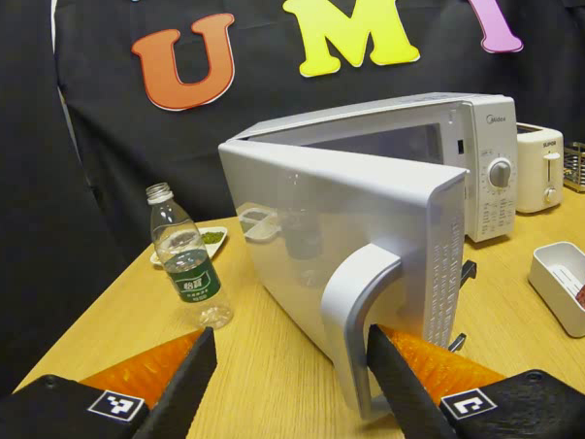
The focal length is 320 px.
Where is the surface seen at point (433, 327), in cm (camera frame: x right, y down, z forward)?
(6.8, 6.1, 13.2)

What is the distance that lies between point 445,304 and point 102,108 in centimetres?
90.3

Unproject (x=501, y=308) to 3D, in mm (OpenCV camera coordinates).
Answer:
(238, 122, 285)

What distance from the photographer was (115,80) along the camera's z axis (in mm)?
669

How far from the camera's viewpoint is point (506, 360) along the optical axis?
0.217 metres

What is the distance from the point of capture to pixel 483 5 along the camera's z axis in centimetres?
56.9

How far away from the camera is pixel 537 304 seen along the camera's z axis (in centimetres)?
26.1

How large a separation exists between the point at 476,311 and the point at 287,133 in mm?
320

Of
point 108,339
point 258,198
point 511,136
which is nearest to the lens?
point 258,198

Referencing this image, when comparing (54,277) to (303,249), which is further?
(54,277)

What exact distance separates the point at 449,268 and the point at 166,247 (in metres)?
0.292

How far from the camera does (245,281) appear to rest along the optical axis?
1.534ft

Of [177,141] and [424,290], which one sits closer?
[424,290]

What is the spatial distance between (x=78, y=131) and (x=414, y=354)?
0.935 meters

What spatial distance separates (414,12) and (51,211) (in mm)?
1170

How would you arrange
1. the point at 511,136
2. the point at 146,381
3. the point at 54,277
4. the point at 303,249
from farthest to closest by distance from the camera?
the point at 54,277
the point at 511,136
the point at 303,249
the point at 146,381

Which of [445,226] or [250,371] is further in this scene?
[250,371]

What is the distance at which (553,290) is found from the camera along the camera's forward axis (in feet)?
0.793

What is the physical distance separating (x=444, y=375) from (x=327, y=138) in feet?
0.996

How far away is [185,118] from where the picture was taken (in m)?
0.736

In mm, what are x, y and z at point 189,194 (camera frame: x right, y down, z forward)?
(-276, -72, 797)

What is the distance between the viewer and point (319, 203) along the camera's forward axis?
172 millimetres

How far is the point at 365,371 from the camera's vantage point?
5.38 inches
